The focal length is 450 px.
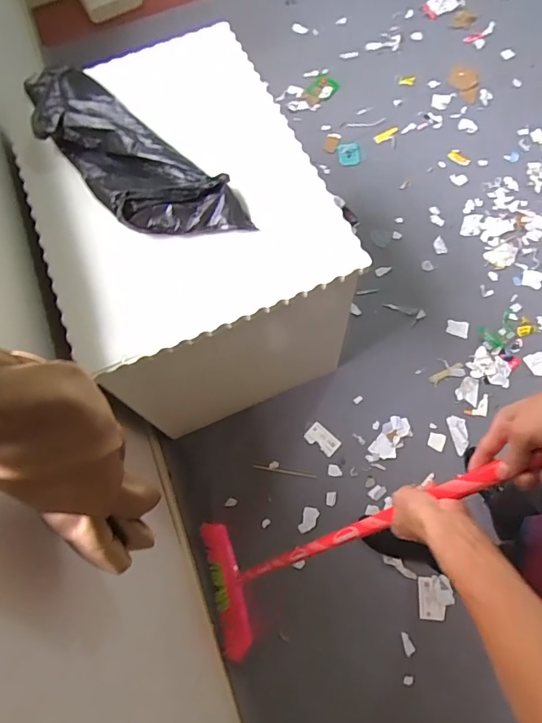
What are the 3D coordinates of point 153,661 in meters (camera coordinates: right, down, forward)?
(-0.267, 0.681, 1.029)

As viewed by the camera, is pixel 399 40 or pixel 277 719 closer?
pixel 277 719

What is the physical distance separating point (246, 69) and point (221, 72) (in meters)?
0.072

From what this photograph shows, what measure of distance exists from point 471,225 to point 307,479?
107.9 cm

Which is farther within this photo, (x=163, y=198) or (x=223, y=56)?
(x=223, y=56)

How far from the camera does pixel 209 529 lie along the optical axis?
50.21 inches

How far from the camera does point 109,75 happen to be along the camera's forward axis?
3.685ft

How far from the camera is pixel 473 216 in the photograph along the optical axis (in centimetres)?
163.7

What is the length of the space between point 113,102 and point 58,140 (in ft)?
0.499

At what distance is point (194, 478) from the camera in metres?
1.337

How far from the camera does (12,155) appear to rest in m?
1.058

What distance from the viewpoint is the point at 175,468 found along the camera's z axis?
52.78 inches

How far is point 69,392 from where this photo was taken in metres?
0.436

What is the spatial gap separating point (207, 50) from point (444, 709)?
1.747 m

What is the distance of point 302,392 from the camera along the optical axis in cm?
143.2

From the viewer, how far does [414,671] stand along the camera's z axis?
1165 millimetres

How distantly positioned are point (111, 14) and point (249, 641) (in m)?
2.777

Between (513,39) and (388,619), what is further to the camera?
(513,39)

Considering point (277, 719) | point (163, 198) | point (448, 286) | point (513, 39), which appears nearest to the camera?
point (163, 198)

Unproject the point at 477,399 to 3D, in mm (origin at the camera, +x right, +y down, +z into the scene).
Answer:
(630, 116, 1384)

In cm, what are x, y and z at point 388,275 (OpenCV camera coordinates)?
(40.5, -29.6, 156.2)

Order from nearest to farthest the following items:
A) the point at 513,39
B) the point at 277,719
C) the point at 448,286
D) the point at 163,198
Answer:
the point at 163,198
the point at 277,719
the point at 448,286
the point at 513,39

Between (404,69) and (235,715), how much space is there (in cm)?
235.0
